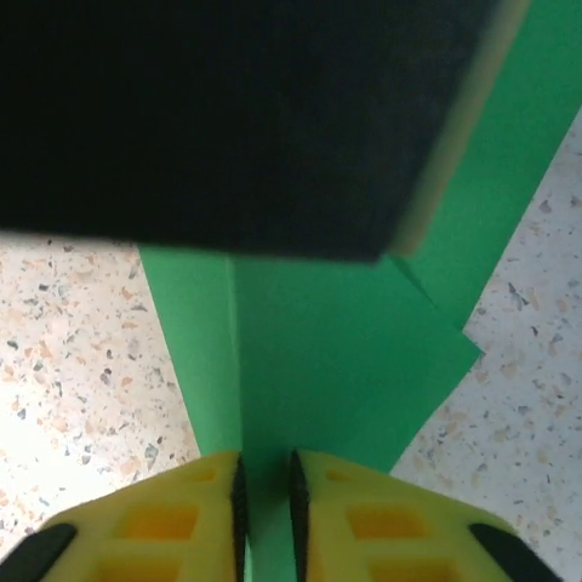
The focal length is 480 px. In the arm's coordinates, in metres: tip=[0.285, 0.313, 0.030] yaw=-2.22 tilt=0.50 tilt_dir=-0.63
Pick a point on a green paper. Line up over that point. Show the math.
Green paper: at (560, 49)
Spot straight below the gripper: (269, 450)
Offset right in the image ≈ 0.069 m
Offset up in the image ≈ 0.094 m
Image right, in the arm's axes = (cos(yaw), sin(yaw)) = (cos(-2.22), sin(-2.22)) = (-0.605, -0.797)
Image up, in the arm's axes = (-sin(yaw), cos(yaw)) = (0.797, -0.605)
Move = offset right · image right + offset up · image up = 0.069 · (-0.605, -0.797) + 0.094 · (0.797, -0.605) = (0.033, -0.112) m
Goal = tip + move = (0.285, 0.313) + (0.033, -0.112) = (0.318, 0.201) m
Distance to move = √(0.033² + (-0.112)²) = 0.117 m
Lined up before moving (within 0.02 m)? 0.117 ≥ 0.02, so no
